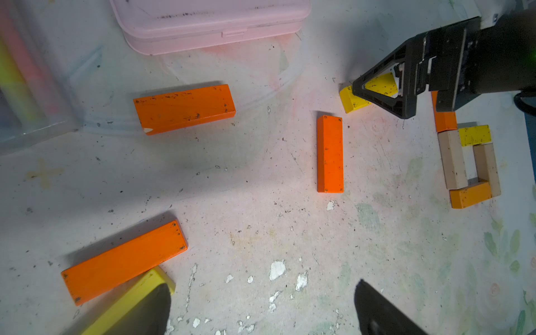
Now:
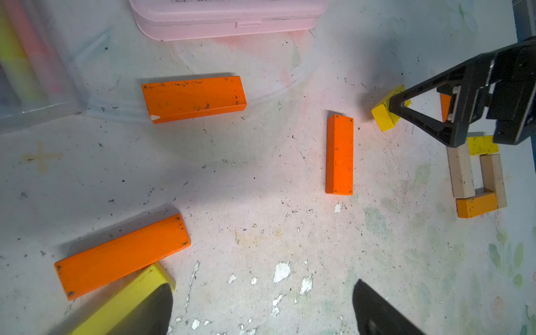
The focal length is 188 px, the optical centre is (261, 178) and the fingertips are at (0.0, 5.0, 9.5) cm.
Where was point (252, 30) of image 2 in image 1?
[238, 38]
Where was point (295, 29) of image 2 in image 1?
[281, 33]
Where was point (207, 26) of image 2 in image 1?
[194, 39]
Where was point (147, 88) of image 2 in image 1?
[139, 102]
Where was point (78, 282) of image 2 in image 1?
[84, 288]
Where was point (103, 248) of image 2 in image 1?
[105, 256]
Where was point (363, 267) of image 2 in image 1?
[357, 261]
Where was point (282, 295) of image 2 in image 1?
[278, 291]
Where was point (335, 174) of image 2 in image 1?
[325, 173]
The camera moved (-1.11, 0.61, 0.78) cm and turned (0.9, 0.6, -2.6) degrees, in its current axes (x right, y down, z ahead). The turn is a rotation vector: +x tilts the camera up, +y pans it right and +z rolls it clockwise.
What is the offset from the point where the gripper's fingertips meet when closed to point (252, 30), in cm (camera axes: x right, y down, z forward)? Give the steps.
Same point in image 1: (238, 38)
Lens distortion: small
Without the rotation = (238, 38) rotated by (-0.9, -0.6, 2.6) degrees = (243, 41)
Parallax in y = 41 - 30 = 11 px
Pixels from centre = 41 - 178 = -137 px
Depth = (focal length × move down - pixels from centre × move ahead) / parallax = (188 × 0.61 - (-137) × 0.78) / 11 = (114.68 - (-106.86)) / 11 = 221.54 / 11 = 20.1 cm
Right of the camera ≈ -1.0 cm
Down from the camera ≈ -14.8 cm
Offset = (right, down, depth) - fingertips = (-1.0, -14.8, 20.1) - (0.0, 5.0, 9.5) = (-1.0, -19.8, 10.6) cm
Would the fingertips close on that exact spot? no
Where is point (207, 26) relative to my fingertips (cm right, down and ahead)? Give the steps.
Same point in image 1: (194, 39)
Lens distortion: small, but non-square pixels can throw off triangulation
Estimated depth ≈ 17.4 cm
Right of the camera ≈ -5.0 cm
Down from the camera ≈ -13.2 cm
Offset = (right, down, depth) - fingertips = (-5.0, -13.2, 17.4) - (0.0, 5.0, 9.5) = (-5.0, -18.2, 7.9) cm
Would the fingertips close on that exact spot? no
